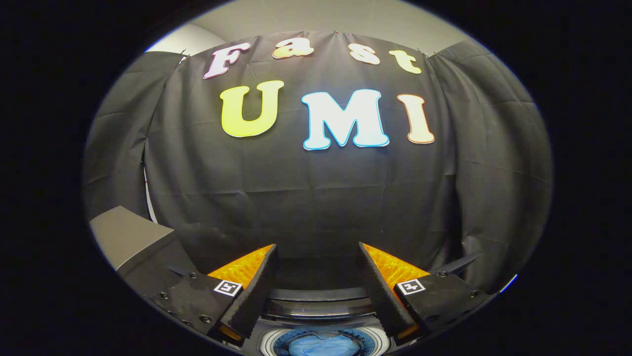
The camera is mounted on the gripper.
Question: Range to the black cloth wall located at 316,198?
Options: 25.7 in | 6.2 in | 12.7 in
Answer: 25.7 in

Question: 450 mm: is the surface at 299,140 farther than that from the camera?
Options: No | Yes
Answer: Yes

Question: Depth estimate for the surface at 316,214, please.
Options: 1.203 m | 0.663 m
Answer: 0.663 m

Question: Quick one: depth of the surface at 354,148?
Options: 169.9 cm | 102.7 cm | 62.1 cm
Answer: 62.1 cm

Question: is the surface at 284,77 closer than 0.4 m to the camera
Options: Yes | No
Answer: No

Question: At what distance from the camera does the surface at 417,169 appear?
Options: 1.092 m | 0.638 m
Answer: 0.638 m

